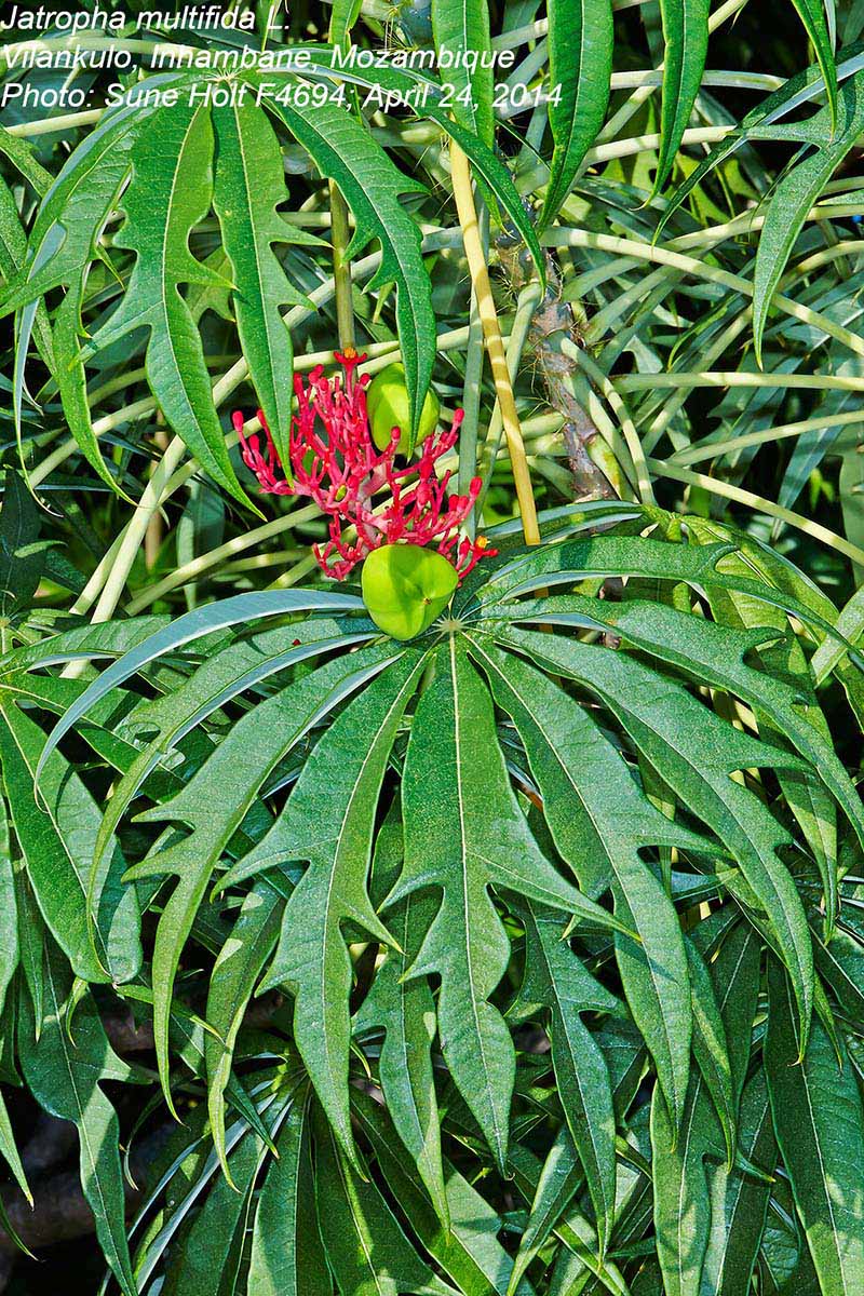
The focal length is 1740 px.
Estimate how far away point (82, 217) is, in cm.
47.1
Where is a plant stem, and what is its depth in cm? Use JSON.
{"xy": [493, 338], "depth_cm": 54.2}
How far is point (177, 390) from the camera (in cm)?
44.7
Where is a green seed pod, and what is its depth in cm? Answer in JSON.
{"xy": [406, 589], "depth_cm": 49.1}
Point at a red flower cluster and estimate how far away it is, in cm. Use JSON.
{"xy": [362, 475], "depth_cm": 51.2}
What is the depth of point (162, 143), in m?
0.477
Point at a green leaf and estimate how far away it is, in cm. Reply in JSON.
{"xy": [462, 871], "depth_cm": 46.3}
